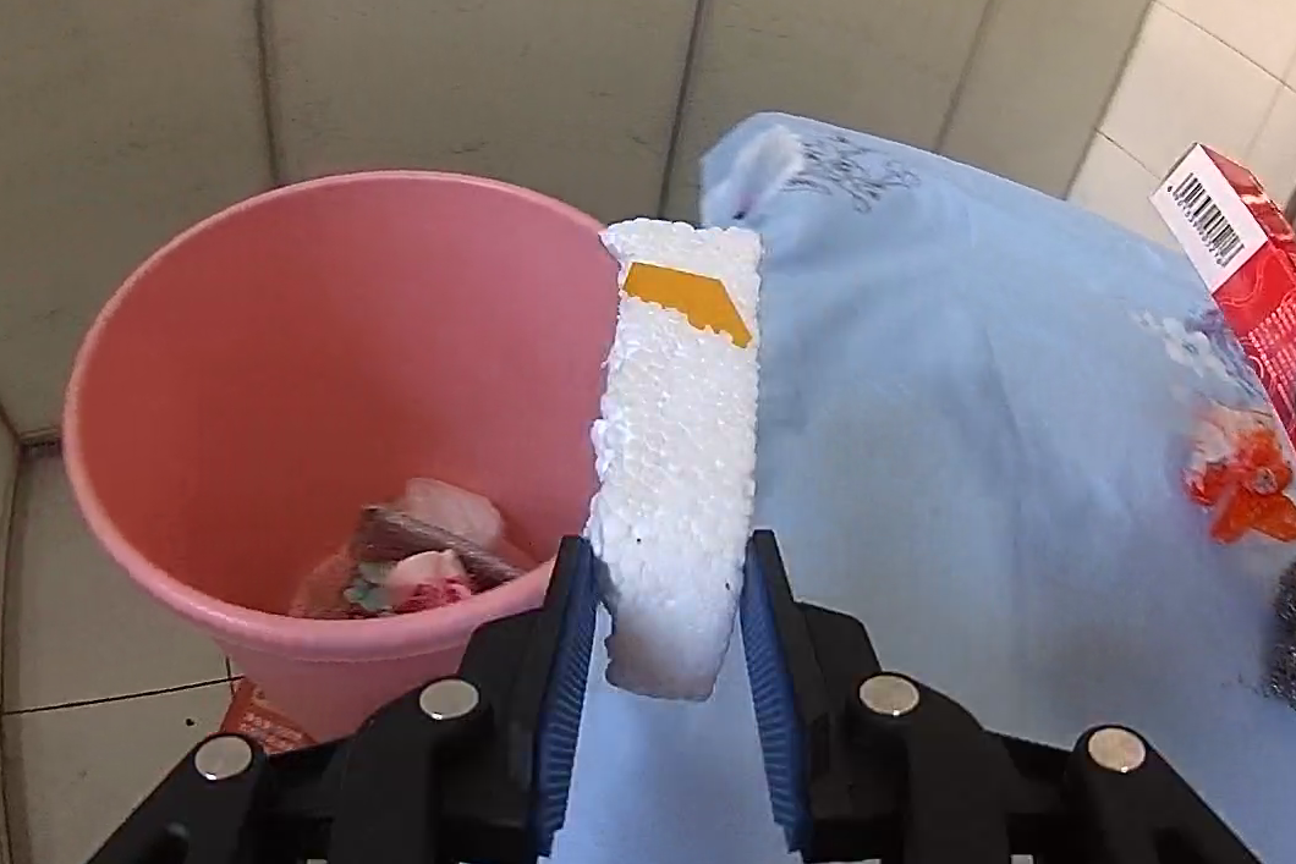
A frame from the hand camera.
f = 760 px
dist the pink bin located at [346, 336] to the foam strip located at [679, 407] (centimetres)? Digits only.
26.2

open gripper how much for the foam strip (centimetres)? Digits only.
2.7

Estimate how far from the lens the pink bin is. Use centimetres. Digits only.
34.1

